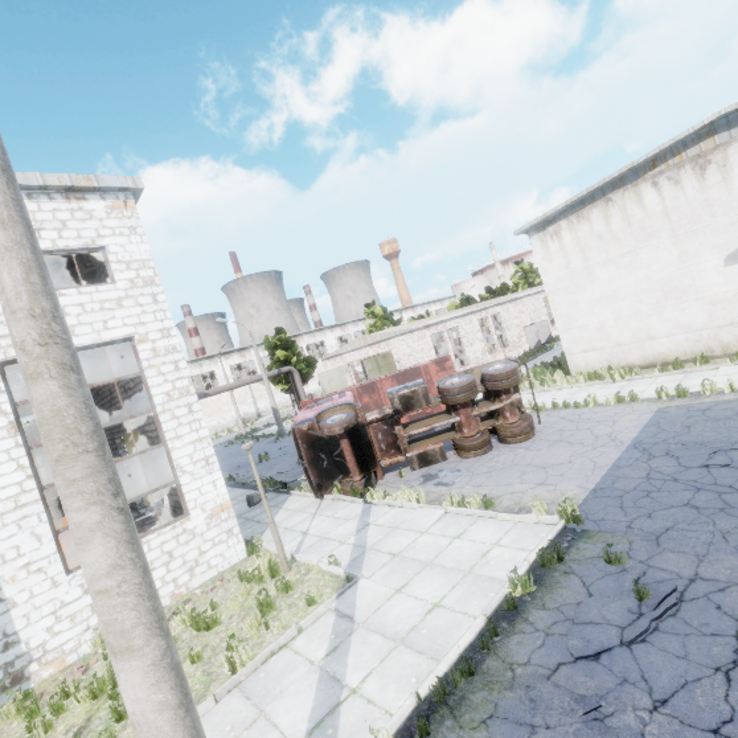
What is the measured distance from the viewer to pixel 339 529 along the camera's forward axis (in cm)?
1219

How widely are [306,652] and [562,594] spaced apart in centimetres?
441

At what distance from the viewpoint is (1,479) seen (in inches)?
365

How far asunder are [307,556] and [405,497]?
3169 mm

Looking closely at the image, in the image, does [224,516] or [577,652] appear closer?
[577,652]

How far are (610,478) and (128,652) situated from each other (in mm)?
10382

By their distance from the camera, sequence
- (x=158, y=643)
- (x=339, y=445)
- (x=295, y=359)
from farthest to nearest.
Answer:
(x=295, y=359) > (x=339, y=445) > (x=158, y=643)

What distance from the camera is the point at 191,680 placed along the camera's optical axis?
304 inches

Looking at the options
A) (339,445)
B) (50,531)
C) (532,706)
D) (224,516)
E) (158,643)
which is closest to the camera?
(158,643)

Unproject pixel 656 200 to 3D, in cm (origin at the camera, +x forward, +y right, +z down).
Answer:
(1735, 1187, -698)

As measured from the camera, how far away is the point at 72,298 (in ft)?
34.8

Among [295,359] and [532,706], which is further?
[295,359]

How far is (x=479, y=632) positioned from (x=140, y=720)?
511cm

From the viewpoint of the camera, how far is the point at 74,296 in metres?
10.6

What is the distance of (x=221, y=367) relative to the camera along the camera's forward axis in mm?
54779

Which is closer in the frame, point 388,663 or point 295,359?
point 388,663

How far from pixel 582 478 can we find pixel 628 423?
13.0 feet

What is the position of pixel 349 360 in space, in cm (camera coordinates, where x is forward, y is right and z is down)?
(3620, -165, -77)

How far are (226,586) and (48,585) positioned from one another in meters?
3.85

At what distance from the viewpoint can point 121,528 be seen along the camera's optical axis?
314 cm

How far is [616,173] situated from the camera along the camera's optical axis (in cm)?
1757

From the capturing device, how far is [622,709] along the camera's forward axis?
192 inches

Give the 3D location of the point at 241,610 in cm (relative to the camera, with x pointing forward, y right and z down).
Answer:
(955, -283, 534)
